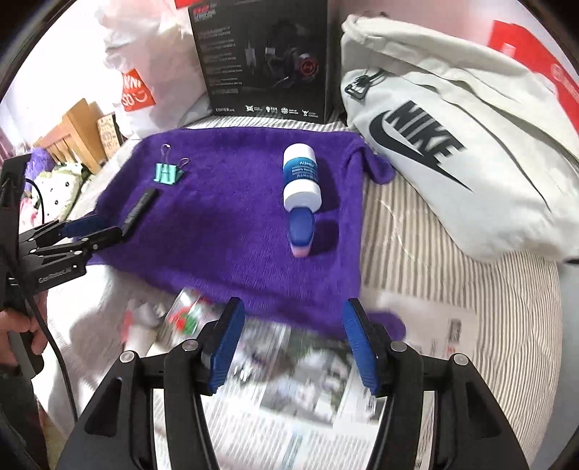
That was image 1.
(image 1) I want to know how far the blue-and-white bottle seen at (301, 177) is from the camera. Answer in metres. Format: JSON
{"estimate_m": 0.199}
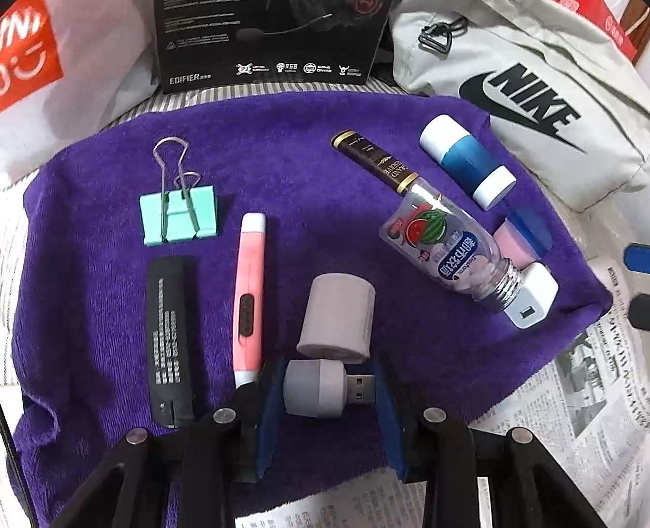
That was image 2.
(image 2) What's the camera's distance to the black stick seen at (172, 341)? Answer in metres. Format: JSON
{"estimate_m": 0.110}
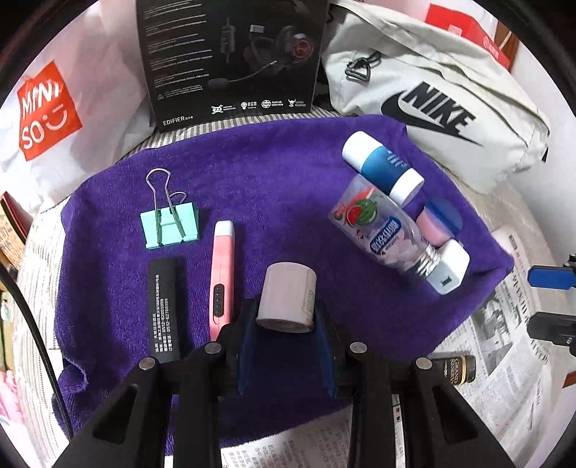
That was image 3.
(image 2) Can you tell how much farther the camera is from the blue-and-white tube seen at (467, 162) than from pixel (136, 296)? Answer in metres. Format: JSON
{"estimate_m": 0.058}
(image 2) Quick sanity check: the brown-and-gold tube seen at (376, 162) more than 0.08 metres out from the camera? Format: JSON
{"estimate": true}
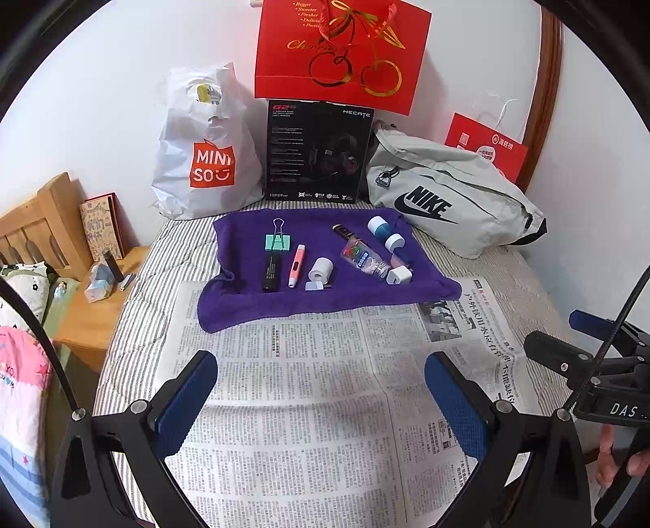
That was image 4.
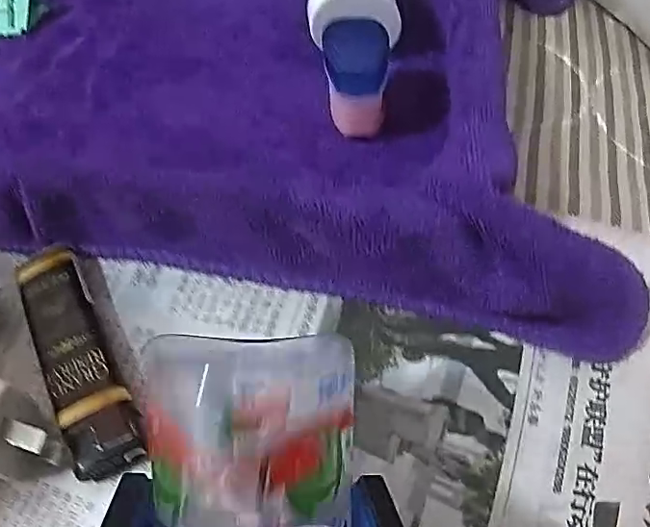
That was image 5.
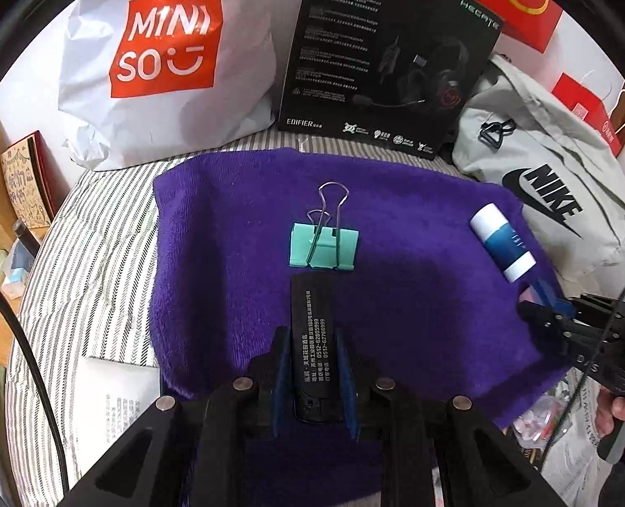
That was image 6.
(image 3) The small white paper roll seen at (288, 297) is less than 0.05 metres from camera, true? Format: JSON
{"estimate": false}
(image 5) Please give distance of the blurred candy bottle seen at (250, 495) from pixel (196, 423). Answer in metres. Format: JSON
{"estimate_m": 0.015}
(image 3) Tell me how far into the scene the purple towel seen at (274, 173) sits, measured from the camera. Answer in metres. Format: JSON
{"estimate_m": 0.185}
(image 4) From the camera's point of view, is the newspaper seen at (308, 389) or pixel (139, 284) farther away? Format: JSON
{"estimate": "pixel (139, 284)"}
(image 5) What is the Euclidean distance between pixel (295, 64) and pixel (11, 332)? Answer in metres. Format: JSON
{"estimate_m": 0.150}
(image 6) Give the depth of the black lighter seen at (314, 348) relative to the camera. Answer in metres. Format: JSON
{"estimate_m": 0.112}
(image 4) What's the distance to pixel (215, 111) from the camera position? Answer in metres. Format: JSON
{"estimate_m": 0.288}
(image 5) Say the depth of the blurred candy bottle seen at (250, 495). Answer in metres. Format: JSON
{"estimate_m": 0.093}
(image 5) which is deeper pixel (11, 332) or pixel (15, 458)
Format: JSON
{"estimate": "pixel (11, 332)"}
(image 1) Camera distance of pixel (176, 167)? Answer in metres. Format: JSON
{"estimate_m": 0.247}
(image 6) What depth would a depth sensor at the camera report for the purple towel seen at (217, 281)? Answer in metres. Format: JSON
{"estimate_m": 0.141}
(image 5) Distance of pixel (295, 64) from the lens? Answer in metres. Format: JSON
{"estimate_m": 0.233}
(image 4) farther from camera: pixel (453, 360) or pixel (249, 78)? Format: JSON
{"estimate": "pixel (249, 78)"}
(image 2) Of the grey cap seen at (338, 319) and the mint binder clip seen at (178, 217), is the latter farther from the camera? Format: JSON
{"estimate": true}
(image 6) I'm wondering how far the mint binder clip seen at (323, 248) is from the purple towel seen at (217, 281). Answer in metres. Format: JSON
{"estimate_m": 0.068}
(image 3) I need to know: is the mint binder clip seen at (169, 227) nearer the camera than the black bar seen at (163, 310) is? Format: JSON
{"estimate": false}
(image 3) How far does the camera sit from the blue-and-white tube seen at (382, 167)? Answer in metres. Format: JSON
{"estimate_m": 0.163}
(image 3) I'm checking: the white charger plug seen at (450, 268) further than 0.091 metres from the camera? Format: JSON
{"estimate": true}
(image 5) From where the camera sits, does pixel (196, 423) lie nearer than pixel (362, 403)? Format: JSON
{"estimate": true}
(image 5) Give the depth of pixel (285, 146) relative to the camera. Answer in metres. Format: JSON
{"estimate_m": 0.207}
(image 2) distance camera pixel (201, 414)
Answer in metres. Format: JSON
{"estimate_m": 0.104}
